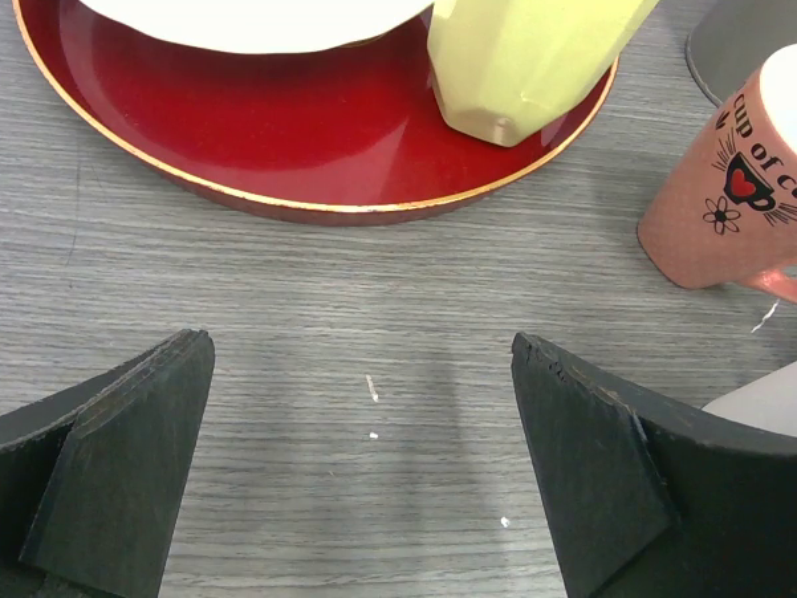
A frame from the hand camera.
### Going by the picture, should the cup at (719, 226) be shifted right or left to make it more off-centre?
right

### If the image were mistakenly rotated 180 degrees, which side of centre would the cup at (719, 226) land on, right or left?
left

